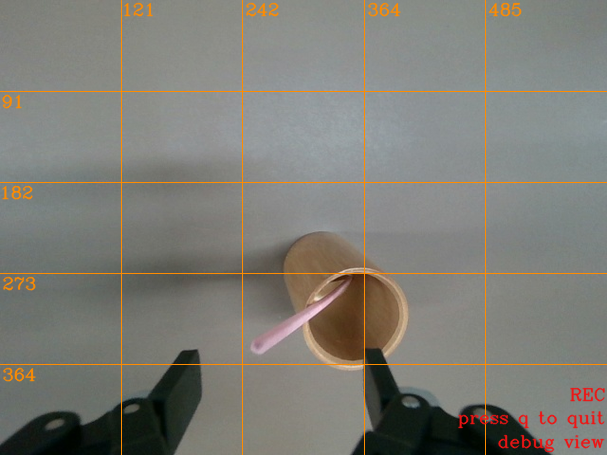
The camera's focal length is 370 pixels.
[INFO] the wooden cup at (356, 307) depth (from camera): 347 mm
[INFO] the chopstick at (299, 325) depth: 229 mm
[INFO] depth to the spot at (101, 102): 331 mm
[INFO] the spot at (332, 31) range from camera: 348 mm
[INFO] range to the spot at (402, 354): 435 mm
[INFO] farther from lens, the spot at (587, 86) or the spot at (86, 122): the spot at (587, 86)
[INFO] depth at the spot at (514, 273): 434 mm
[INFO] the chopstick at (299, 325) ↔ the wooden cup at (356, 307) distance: 130 mm
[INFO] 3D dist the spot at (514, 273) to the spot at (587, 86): 220 mm
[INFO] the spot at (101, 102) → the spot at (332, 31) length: 224 mm
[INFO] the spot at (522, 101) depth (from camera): 391 mm
